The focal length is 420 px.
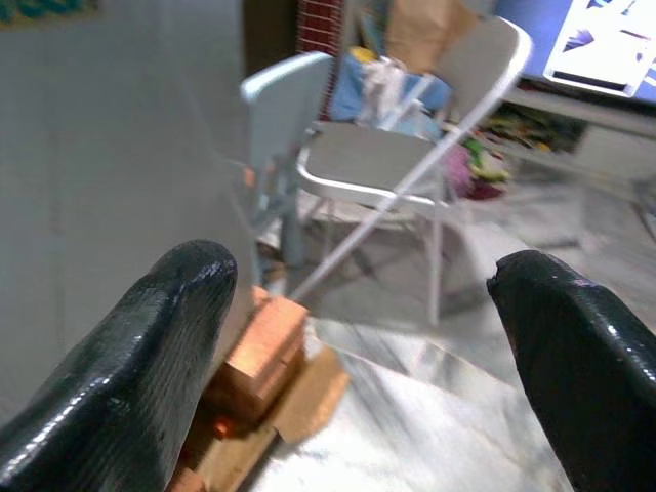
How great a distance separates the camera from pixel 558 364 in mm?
76

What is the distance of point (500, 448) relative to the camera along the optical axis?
884 mm

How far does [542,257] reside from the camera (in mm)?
91

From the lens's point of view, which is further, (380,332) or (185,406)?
(380,332)

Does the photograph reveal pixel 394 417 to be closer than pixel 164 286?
No

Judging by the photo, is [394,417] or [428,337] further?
[428,337]

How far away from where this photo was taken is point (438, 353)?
1.061m

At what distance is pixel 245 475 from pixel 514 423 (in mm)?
602

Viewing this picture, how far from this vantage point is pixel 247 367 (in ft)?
2.519

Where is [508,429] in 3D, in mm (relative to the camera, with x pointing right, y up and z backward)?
(406, -425, -918)

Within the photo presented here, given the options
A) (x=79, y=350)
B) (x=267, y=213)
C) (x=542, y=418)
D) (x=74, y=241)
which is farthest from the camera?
(x=267, y=213)

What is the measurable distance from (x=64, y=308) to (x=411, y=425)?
0.757 meters

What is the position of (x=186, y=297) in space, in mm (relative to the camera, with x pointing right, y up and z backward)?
(-25, -10, -74)

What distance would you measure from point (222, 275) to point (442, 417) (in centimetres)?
96.2

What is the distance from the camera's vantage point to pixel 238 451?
0.808m

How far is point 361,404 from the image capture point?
931 mm

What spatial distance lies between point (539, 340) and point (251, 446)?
0.833 metres

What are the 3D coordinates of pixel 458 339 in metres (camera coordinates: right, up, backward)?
(0.350, -0.266, -1.101)

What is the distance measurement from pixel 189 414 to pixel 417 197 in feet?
2.865

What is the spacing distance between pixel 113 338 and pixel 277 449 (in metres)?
0.881

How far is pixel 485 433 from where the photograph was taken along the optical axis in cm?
90.6

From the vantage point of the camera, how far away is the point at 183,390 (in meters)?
0.075

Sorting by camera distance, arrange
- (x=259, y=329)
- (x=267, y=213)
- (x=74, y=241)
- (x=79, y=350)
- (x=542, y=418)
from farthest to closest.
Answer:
(x=267, y=213), (x=259, y=329), (x=74, y=241), (x=542, y=418), (x=79, y=350)
